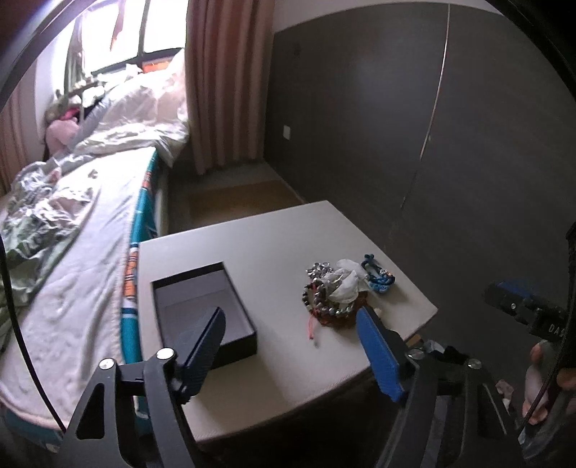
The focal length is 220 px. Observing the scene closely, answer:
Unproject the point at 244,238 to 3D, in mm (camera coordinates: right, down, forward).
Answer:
(-84, -21, 408)

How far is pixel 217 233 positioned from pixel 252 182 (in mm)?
1217

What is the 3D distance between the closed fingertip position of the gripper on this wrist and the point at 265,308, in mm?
182

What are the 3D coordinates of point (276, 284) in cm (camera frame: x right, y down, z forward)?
(-2.0, 5.2, 33.7)

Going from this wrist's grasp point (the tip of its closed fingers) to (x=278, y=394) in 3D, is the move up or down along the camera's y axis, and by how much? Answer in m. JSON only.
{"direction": "down", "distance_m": 0.128}

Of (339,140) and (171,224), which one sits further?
(171,224)

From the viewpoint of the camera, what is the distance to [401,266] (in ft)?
2.569

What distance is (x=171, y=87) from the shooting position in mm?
1151

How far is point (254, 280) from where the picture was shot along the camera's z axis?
338mm

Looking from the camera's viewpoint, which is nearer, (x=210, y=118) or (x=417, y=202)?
(x=417, y=202)

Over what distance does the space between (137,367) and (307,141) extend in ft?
4.311

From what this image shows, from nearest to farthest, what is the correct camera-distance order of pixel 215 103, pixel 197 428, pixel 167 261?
pixel 197 428
pixel 167 261
pixel 215 103

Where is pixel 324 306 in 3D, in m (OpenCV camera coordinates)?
(0.048, 0.075, 0.290)

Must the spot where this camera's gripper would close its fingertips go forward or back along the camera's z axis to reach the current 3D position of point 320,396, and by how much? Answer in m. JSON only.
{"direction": "forward", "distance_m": 0.083}

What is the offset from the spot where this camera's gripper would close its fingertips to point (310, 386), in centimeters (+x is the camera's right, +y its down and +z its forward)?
(2.5, 12.3, 9.2)

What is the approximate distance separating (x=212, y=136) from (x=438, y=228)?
1522mm

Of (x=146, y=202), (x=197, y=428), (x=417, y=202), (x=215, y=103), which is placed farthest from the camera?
(x=215, y=103)

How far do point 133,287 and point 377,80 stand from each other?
38.62 inches

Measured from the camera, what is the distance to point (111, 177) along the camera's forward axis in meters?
0.582

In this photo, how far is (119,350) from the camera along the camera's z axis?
0.692ft

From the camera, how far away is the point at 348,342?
0.270 m

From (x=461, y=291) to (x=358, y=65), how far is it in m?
0.952

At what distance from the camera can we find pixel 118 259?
32.6cm

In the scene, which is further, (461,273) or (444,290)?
(444,290)

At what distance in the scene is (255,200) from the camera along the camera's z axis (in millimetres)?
1350

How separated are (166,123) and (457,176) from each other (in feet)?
5.205

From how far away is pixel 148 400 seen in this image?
0.045m
